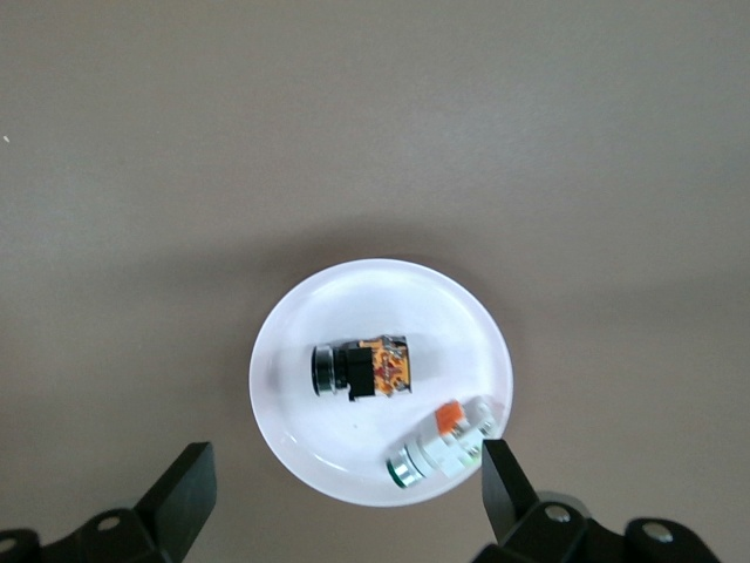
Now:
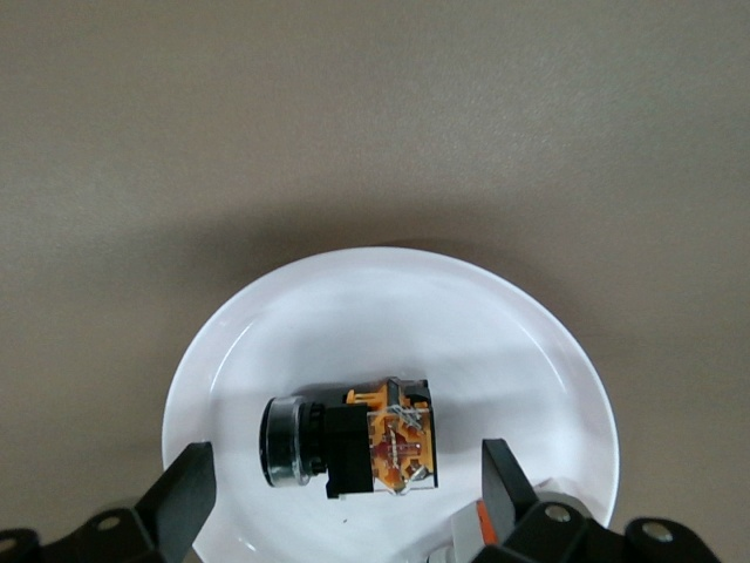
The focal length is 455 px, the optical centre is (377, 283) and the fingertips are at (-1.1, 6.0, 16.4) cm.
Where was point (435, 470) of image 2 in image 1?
[409, 383]
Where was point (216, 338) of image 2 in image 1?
[283, 311]
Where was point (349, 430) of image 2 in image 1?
[362, 360]
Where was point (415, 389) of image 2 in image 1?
[398, 339]
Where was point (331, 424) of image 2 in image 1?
[351, 357]
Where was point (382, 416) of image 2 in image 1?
[380, 352]
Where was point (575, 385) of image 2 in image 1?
[491, 340]
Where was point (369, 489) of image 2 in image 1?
[373, 394]
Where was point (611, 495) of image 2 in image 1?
[508, 400]
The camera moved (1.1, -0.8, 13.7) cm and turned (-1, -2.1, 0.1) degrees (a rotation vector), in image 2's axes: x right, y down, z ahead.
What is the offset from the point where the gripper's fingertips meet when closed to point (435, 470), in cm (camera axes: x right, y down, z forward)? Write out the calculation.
In image 1: (409, 383)
Lens distortion: small
Without the rotation = (409, 383) rotated by (1, 2.1, -0.1) degrees = (426, 375)
Parallax in y = 375 - 470 = -95 px
Pixels from centre = 375 - 283 = 92 px
Depth = (focal length * move down - pixels from centre * move ahead) / parallax = (455 * (-0.8) - 92 * 13.7) / (-95) = (-364 - 1260.4) / (-95) = -1624.4 / (-95) = 17.1 cm
Right of the camera = (x - centre x) * depth / focal length = (435 - 377) * 17.1 / 455 = 2.2 cm
Down from the camera = (y - centre y) * depth / focal length = (470 - 283) * 17.1 / 455 = 7.0 cm
From the fingertips = (right, down, depth) - fingertips = (2.2, 7.0, 17.1) - (-1.1, 6.0, 16.4) = (3.3, 1.0, 0.7) cm
Between the fingers? maybe
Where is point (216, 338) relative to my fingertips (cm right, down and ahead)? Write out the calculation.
In image 1: (283, 311)
Lens distortion: small
Without the rotation = (283, 311) rotated by (1, 2.1, -0.1) degrees = (300, 303)
Parallax in x = 300 - 216 = 84 px
Pixels from centre = 300 - 377 = -77 px
Depth = (focal length * move right - pixels from centre * move ahead) / parallax = (455 * 1.1 - (-77) * 13.7) / 84 = (500.5 - (-1054.9)) / 84 = 1555.4 / 84 = 18.5 cm
Right of the camera = (x - centre x) * depth / focal length = (216 - 377) * 18.5 / 455 = -6.5 cm
Down from the camera = (y - centre y) * depth / focal length = (338 - 283) * 18.5 / 455 = 2.2 cm
From the fingertips = (right, down, depth) - fingertips = (-6.5, 2.2, 18.5) - (-1.1, 6.0, 16.4) = (-5.4, -3.8, 2.1) cm
Between the fingers? no
